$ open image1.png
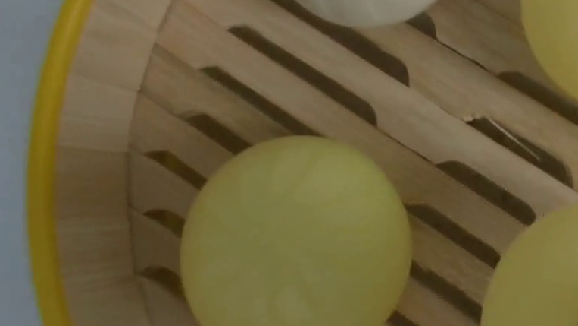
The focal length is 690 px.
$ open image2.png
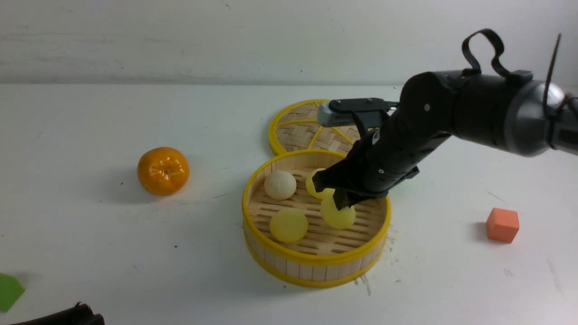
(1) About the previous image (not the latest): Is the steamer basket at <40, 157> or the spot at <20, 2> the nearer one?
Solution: The steamer basket at <40, 157>.
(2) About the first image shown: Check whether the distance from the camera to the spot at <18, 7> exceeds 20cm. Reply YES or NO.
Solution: YES.
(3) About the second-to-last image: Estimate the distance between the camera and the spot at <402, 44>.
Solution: 18.5cm.
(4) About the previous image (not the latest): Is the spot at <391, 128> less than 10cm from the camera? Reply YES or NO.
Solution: NO.
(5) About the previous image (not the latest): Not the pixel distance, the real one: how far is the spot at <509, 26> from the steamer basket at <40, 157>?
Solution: 12.1cm.
